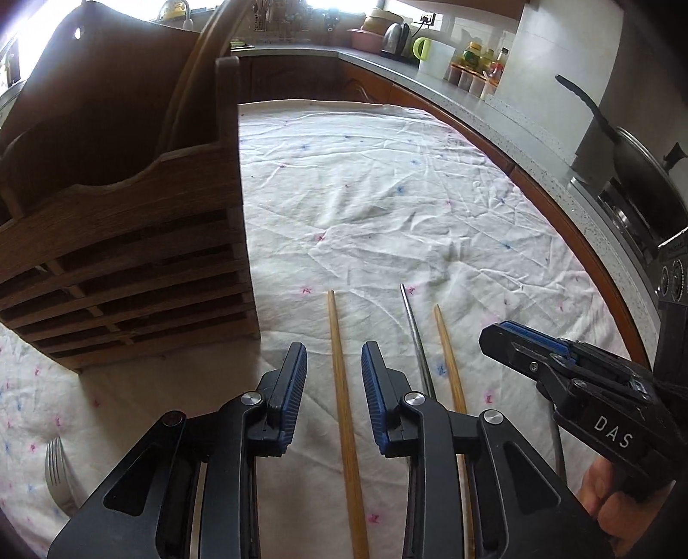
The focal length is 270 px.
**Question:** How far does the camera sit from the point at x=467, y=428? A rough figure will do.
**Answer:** 0.07 m

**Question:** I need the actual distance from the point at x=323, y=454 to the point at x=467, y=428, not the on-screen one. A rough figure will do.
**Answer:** 0.08 m

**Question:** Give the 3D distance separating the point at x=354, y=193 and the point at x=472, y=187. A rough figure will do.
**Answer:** 0.18 m

